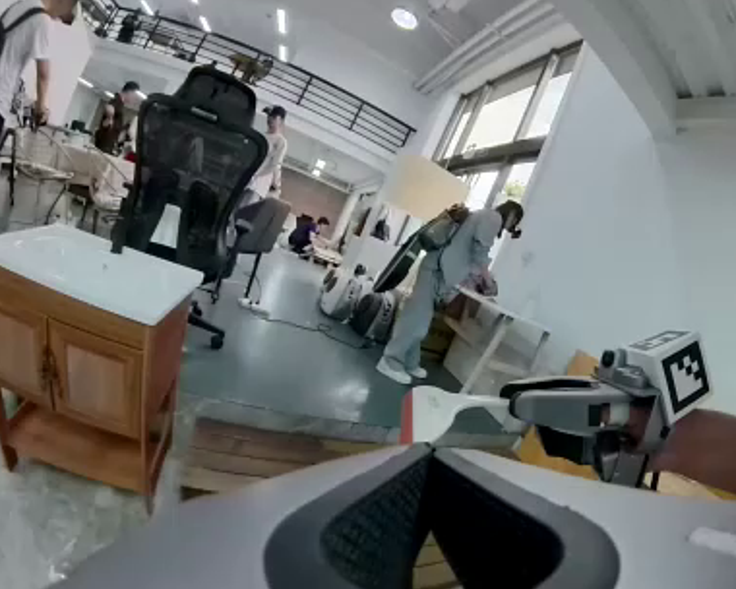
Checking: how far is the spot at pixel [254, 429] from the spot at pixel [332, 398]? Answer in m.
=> 0.419
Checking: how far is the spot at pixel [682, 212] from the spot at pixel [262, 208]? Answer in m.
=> 2.636
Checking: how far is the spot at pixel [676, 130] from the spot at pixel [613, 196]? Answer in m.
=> 0.678
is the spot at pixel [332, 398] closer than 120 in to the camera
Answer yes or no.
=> Yes
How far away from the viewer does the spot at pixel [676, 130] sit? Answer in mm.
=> 1149
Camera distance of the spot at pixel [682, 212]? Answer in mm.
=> 1113
